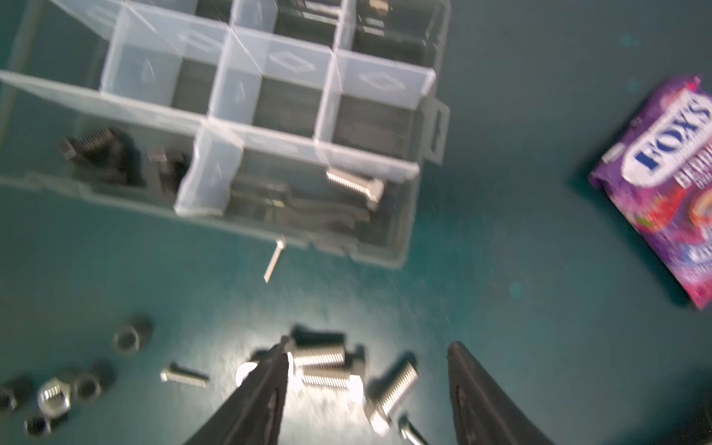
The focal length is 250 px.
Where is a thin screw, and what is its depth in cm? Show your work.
Pixel: (268, 277)
Endpoints: (267, 282), (283, 238)
Apparent span = √((283 - 267)² + (282 - 238)²) = 47 px
Actual span ≈ 3.8 cm
Depth = focal length · actual span / apparent span = 250 · 3.8 / 47 = 20.2 cm
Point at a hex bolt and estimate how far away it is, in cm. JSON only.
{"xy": [379, 406], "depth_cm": 21.1}
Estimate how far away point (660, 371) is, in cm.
22.5
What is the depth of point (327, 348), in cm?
20.5
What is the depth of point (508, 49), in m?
0.241
